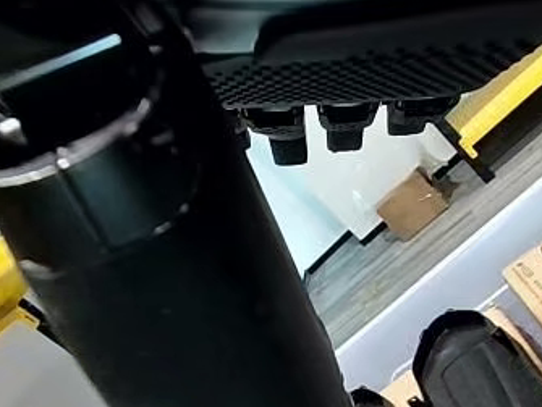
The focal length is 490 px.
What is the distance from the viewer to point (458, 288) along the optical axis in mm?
649

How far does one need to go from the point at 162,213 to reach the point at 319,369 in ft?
0.115

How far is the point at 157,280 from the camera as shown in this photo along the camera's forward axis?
5.8 centimetres

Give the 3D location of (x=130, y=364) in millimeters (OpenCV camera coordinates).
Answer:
(-18, 21, 62)

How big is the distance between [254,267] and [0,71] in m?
0.035

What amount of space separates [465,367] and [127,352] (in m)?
0.561

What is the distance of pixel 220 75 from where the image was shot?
0.069 metres

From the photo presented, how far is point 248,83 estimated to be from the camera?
0.236 ft

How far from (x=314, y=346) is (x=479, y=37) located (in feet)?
0.155

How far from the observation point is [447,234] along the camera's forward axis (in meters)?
1.713

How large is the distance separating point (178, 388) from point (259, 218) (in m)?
0.025

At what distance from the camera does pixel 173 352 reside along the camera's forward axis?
0.061 meters

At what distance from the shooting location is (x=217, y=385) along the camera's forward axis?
0.209 feet

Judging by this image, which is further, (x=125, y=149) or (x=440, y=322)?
(x=440, y=322)

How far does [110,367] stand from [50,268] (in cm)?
1.5

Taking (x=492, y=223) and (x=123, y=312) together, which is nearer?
(x=123, y=312)

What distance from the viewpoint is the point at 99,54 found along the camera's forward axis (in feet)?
0.180

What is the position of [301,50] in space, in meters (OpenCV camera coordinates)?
(0.004, -0.019, 0.064)

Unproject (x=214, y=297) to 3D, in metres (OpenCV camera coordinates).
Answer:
(-0.007, 0.012, 0.061)

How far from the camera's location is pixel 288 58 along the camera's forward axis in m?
0.066
